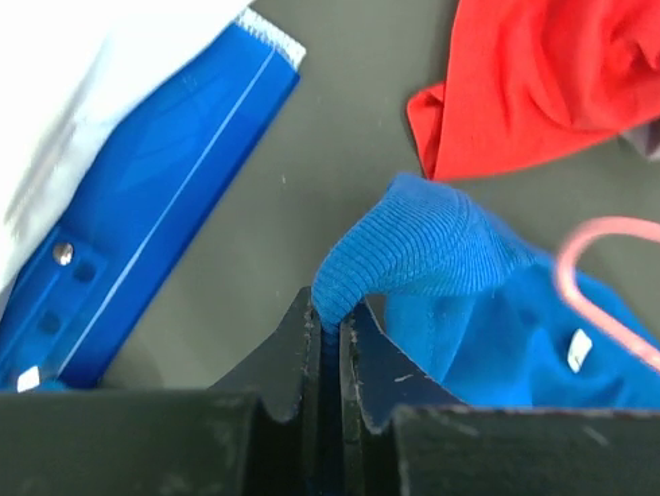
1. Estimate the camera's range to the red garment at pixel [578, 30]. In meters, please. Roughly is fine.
0.20 metres.
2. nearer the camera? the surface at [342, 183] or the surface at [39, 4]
The surface at [39, 4].
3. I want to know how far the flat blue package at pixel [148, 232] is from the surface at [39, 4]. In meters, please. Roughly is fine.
0.09 metres.
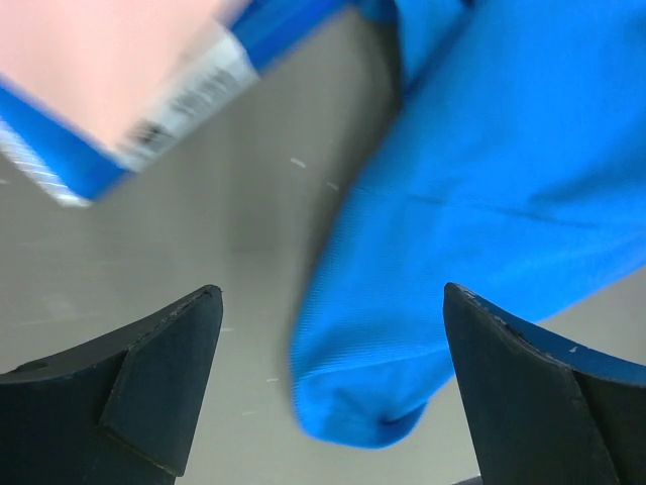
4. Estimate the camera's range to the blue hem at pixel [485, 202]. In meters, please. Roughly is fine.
0.20 metres.
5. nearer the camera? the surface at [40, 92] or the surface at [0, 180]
The surface at [40, 92].
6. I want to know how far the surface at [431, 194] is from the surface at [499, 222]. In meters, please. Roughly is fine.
0.04 metres.
